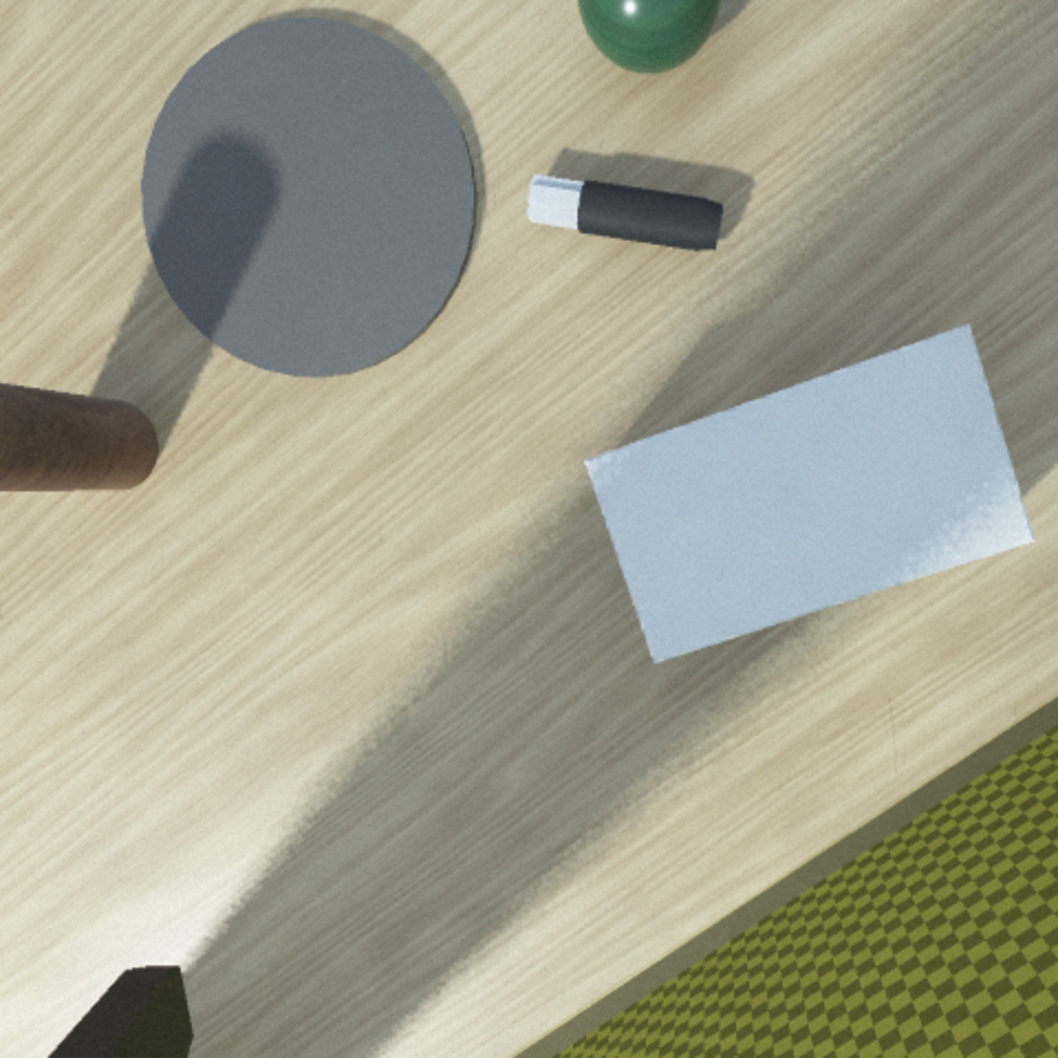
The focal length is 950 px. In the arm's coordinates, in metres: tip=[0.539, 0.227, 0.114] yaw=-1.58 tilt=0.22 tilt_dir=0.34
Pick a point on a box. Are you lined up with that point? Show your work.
Box: at (812, 497)
Spot straight below the gripper: (683, 642)
Offset right in the picture ≈ 0.035 m
Offset up in the picture ≈ 0.045 m
Picture right, in the arm's axes = (cos(yaw), sin(yaw)) = (cos(-1.58), sin(-1.58)) = (-0.009, -1.000)
Picture up, in the arm's axes = (-sin(yaw), cos(yaw)) = (1.000, -0.009)
Move = offset right × picture right + offset up × picture up = 0.035 × (-0.009, -1.000) + 0.045 × (1.000, -0.009) = (0.045, -0.035) m
Goal = tip + move = (0.539, 0.227) + (0.045, -0.035) = (0.584, 0.192) m
Length of the move = √(0.045² + (-0.035)²) = 0.057 m
Lined up (within 0.02 m)? 0.057 ≥ 0.02, so no
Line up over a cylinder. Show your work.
Cylinder: at (71, 441)
Spot straight below the gripper: (683, 642)
Offset right in the picture ≈ -0.169 m
Offset up in the picture ≈ 0.062 m
Picture right, in the arm's axes = (cos(yaw), sin(yaw)) = (cos(-1.58), sin(-1.58)) = (-0.009, -1.000)
Picture up, in the arm's axes = (-sin(yaw), cos(yaw)) = (1.000, -0.009)
Move = offset right × picture right + offset up × picture up = -0.169 × (-0.009, -1.000) + 0.062 × (1.000, -0.009) = (0.064, 0.168) m
Goal = tip + move = (0.539, 0.227) + (0.064, 0.168) = (0.603, 0.395) m
Length of the move = √(0.064² + 0.168²) = 0.180 m
Lined up already (within 0.02 m)? 0.180 ≥ 0.02, so no
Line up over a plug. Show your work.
Plug: at (627, 212)
Spot straight below the gripper: (683, 642)
Offset right in the picture ≈ -0.016 m
Offset up in the picture ≈ 0.126 m
Picture right, in the arm's axes = (cos(yaw), sin(yaw)) = (cos(-1.58), sin(-1.58)) = (-0.009, -1.000)
Picture up, in the arm's axes = (-sin(yaw), cos(yaw)) = (1.000, -0.009)
Move = offset right × picture right + offset up × picture up = -0.016 × (-0.009, -1.000) + 0.126 × (1.000, -0.009) = (0.126, 0.015) m
Goal = tip + move = (0.539, 0.227) + (0.126, 0.015) = (0.665, 0.242) m
Length of the move = √(0.126² + 0.015²) = 0.127 m
Lined up already (within 0.02 m)? 0.127 ≥ 0.02, so no
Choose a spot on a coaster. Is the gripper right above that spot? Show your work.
Coaster: at (309, 197)
Spot straight below the gripper: (683, 642)
Offset right in the picture ≈ -0.112 m
Offset up in the picture ≈ 0.136 m
Picture right, in the arm's axes = (cos(yaw), sin(yaw)) = (cos(-1.58), sin(-1.58)) = (-0.009, -1.000)
Picture up, in the arm's axes = (-sin(yaw), cos(yaw)) = (1.000, -0.009)
Move = offset right × picture right + offset up × picture up = -0.112 × (-0.009, -1.000) + 0.136 × (1.000, -0.009) = (0.137, 0.111) m
Goal = tip + move = (0.539, 0.227) + (0.137, 0.111) = (0.676, 0.338) m
Length of the move = √(0.137² + 0.111²) = 0.176 m
Lined up (within 0.02 m)? 0.176 ≥ 0.02, so no
